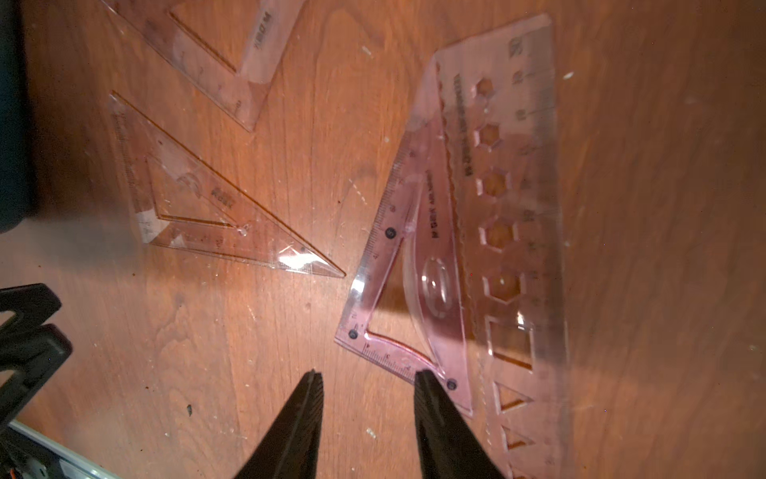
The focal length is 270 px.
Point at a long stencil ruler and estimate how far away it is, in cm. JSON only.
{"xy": [535, 187], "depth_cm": 8.7}
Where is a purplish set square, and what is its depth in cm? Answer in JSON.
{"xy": [439, 248], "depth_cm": 10.2}
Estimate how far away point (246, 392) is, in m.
0.160
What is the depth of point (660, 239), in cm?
8.2
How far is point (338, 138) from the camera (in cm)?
10.1
